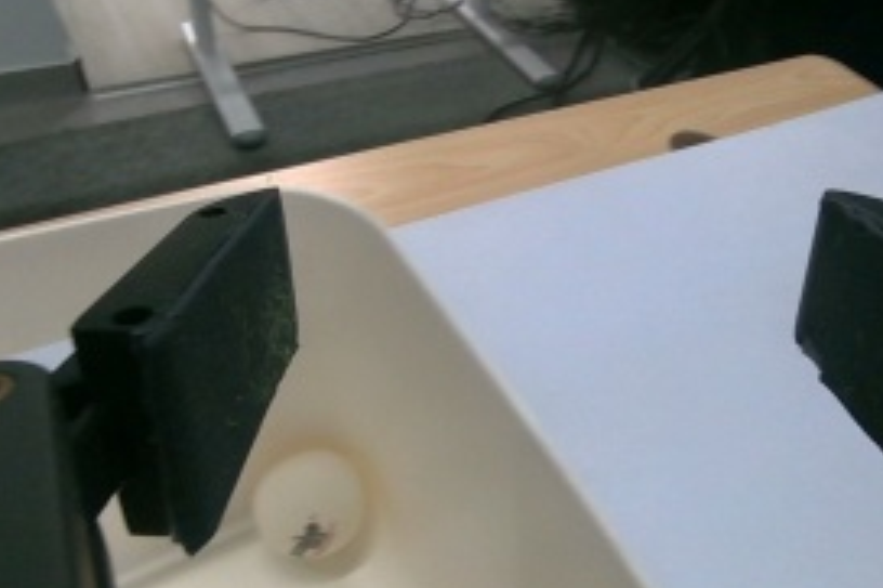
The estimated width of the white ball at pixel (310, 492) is 4.1 cm.
